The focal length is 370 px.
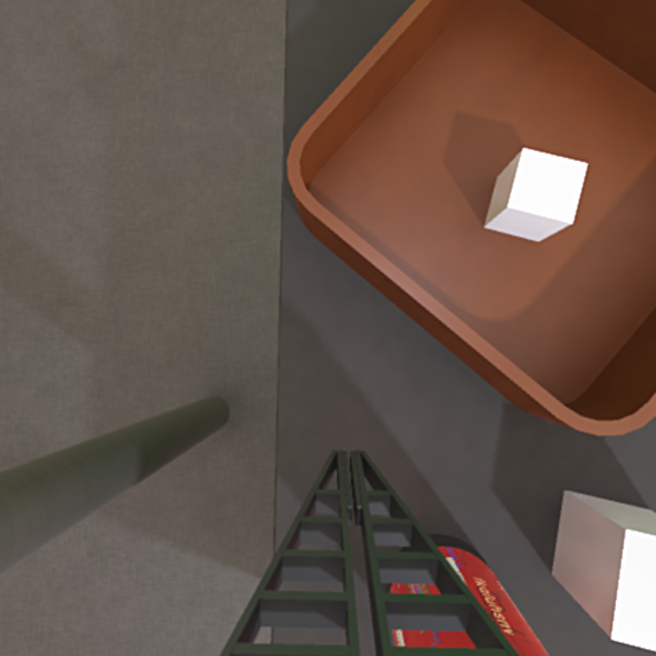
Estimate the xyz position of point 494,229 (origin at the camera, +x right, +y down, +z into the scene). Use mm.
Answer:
(110, -66, 246)

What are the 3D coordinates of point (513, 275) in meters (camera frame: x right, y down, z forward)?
(0.122, -0.035, 0.245)

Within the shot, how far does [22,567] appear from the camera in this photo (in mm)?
964

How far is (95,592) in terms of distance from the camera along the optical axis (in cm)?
95.4

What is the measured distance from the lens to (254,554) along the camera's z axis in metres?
0.94

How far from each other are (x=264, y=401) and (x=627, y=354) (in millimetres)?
829

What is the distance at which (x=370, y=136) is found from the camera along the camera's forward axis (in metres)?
0.25

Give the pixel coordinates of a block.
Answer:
(536, 196)

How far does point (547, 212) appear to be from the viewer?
0.21 m

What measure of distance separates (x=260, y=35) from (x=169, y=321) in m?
0.85

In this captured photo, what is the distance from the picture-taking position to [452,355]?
0.25 metres

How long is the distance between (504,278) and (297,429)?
16.8 centimetres

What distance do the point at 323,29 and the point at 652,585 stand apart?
0.38 m

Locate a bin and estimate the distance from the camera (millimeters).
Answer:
[493,90], 252 millimeters

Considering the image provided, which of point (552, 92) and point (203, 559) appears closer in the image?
point (552, 92)

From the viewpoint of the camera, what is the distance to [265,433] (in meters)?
0.96

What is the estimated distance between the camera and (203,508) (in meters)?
0.95
